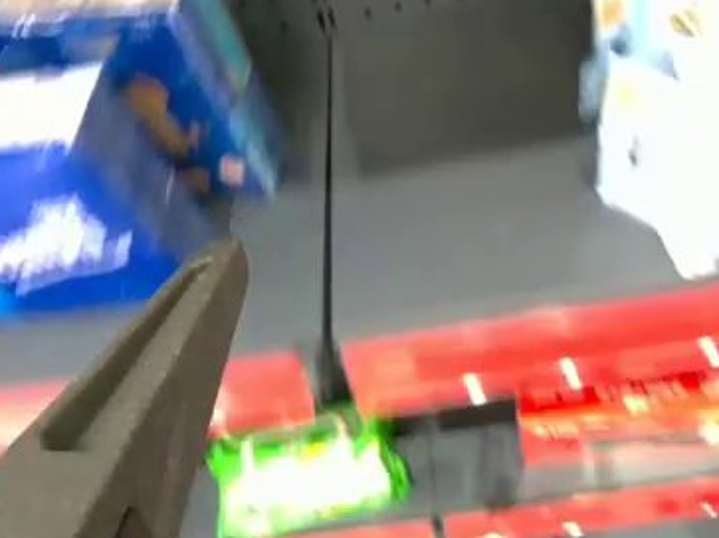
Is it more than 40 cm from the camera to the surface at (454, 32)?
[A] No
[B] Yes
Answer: [B]
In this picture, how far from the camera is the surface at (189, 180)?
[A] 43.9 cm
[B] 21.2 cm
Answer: [A]
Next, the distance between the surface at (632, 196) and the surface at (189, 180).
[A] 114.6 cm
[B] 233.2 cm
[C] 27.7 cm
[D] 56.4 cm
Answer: [C]
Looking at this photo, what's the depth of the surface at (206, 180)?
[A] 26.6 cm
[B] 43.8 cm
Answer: [B]
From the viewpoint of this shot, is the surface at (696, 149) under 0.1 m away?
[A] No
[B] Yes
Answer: [A]
